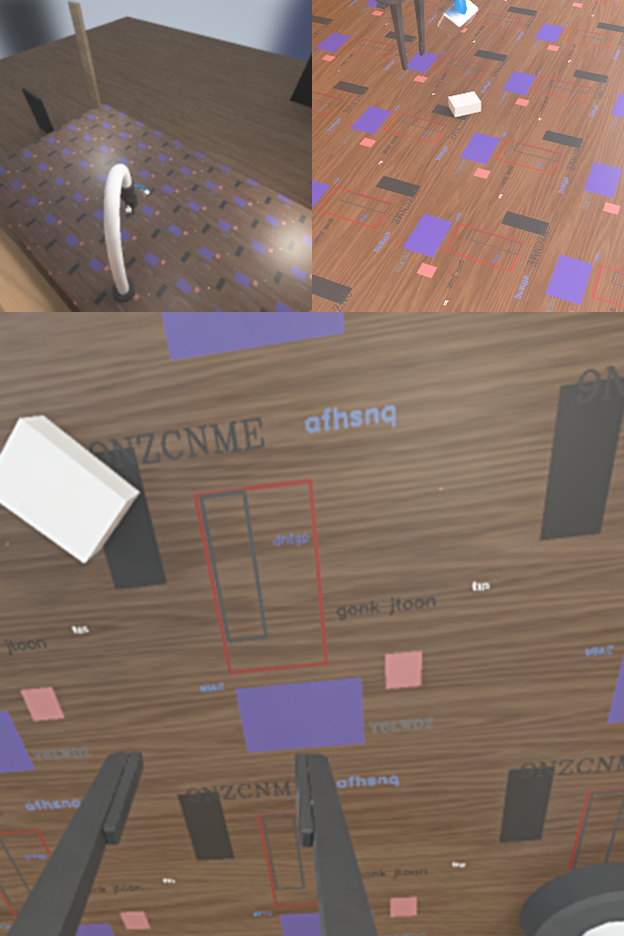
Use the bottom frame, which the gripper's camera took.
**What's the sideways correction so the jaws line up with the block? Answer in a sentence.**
I'd say 6.3cm to the left.

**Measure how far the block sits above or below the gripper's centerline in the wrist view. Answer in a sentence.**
Nudge it 4.1cm up.

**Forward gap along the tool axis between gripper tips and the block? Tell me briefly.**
About 9.4cm along the axis.

